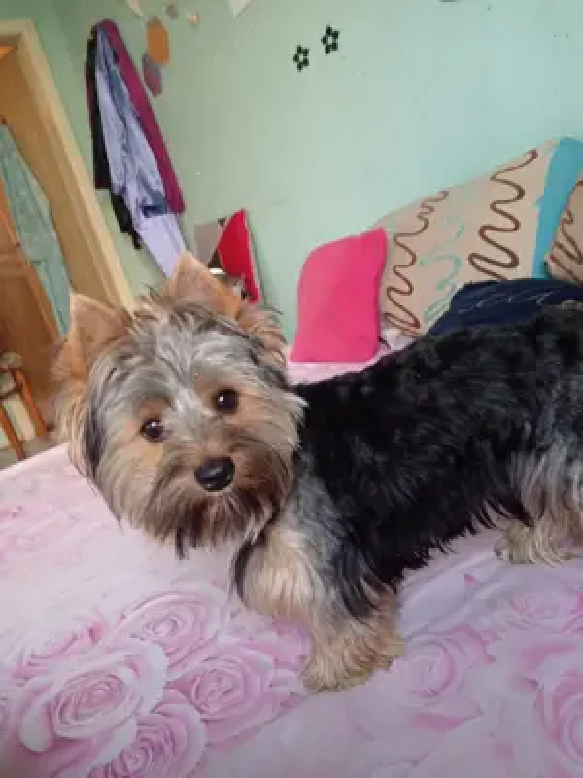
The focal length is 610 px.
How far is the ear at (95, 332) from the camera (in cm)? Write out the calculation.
Edge pixels: (82, 294), (63, 383)
True span ≈ 6.4 cm
Apparent span = √((82 − 63)² + (383 − 294)²) = 91 px
Distance from the camera = focal length × true span / apparent span = 610 × 6.4 / 91 = 42.9 cm
